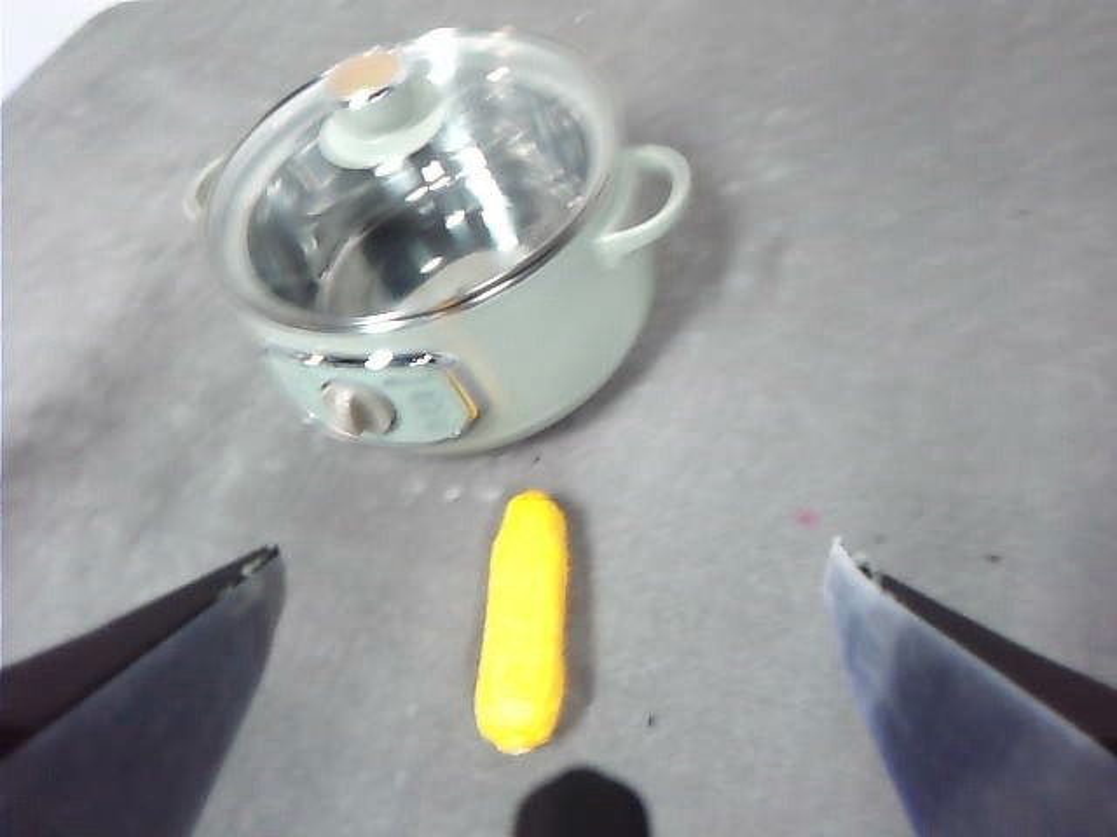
Q: In a depth map from this camera where larger values mean farther, would the yellow corn have a larger value than the lid?
1) yes 2) no
A: 2
Q: If the only one of the lid and the yellow corn left unmoved is the one nearest the lens, is the lid left unmoved?
1) yes 2) no
A: 2
Q: For a loop over y counting down from height-1 in top-left-origin pixel coordinates, which is reached first, the lid or the yellow corn?
1) the lid 2) the yellow corn
A: 2
Q: If the picture were flipped upside down, would the lid be above the yellow corn?
1) yes 2) no
A: 2
